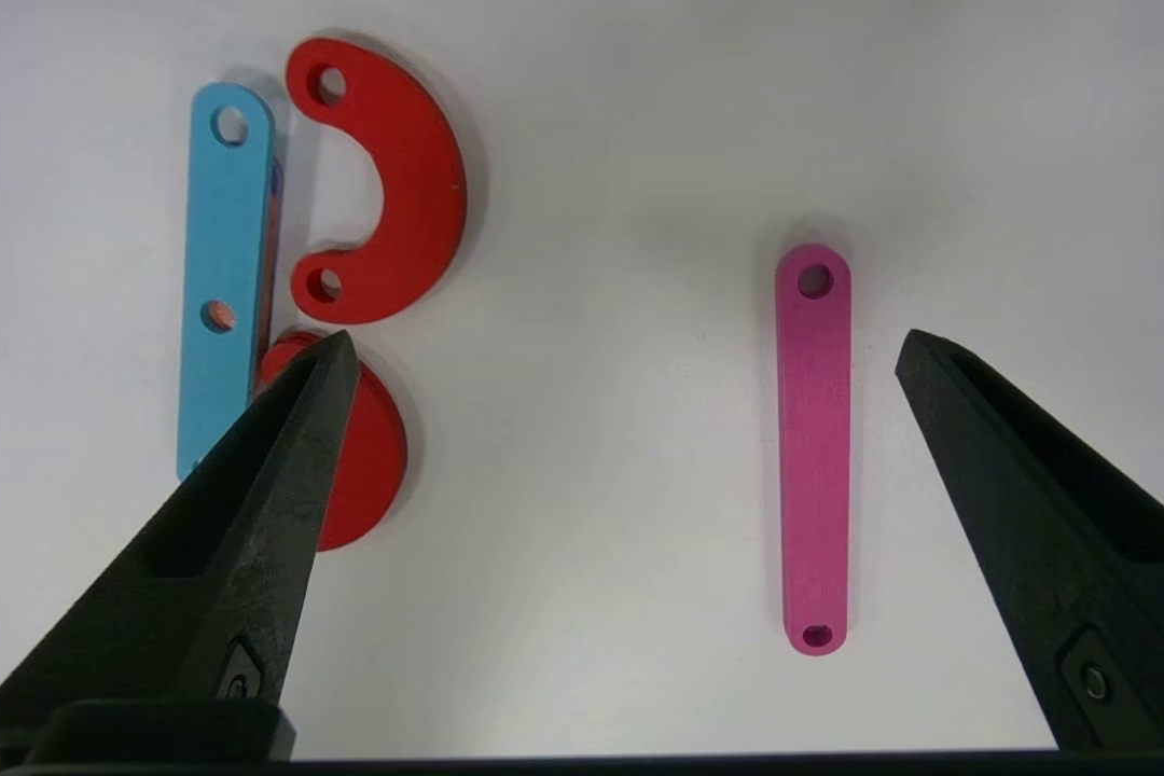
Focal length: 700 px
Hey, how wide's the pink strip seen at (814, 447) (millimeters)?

20 mm.

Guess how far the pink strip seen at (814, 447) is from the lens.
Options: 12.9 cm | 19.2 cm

19.2 cm

